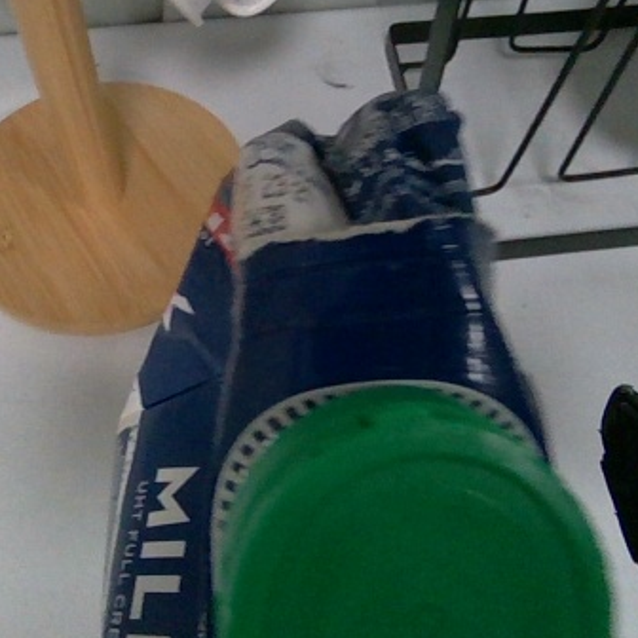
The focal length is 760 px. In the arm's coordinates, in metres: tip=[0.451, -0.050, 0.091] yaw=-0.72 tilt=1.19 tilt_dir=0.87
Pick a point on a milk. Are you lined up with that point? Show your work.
Milk: pixel (359, 409)
Spot straight below the gripper: (275, 391)
Error right in the picture: about 0.003 m
Error up in the picture: about -0.021 m
Picture right, in the arm's axes = (cos(yaw), sin(yaw)) = (cos(-0.72), sin(-0.72)) = (0.752, -0.659)
Picture up, in the arm's axes = (-sin(yaw), cos(yaw)) = (0.659, 0.752)
Move = error right * picture right + error up * picture up = 0.003 * (0.752, -0.659) + (-0.021) * (0.659, 0.752) = (-0.012, -0.018) m
Goal = tip + move = (0.451, -0.050) + (-0.012, -0.018) = (0.439, -0.068) m
Distance to move = sqrt((-0.012)^2 + (-0.018)^2) = 0.022 m
Lined up (within 0.02 m)? 0.022 >= 0.02, so no
